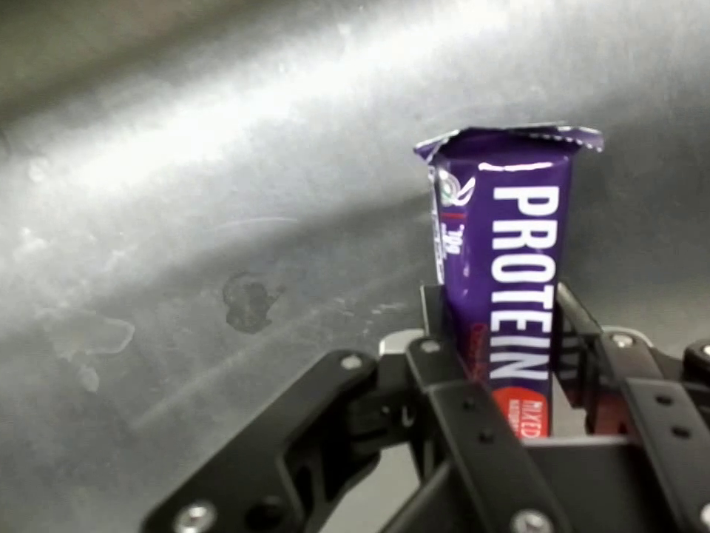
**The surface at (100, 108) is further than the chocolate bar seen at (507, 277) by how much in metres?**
About 0.045 m further away.

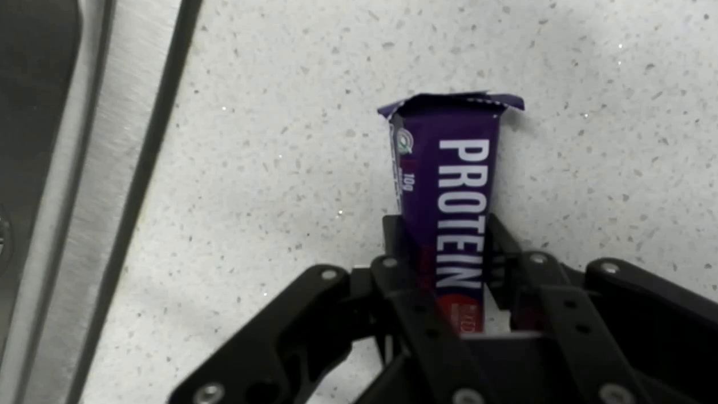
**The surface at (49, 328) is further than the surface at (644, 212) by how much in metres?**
About 0.055 m further away.

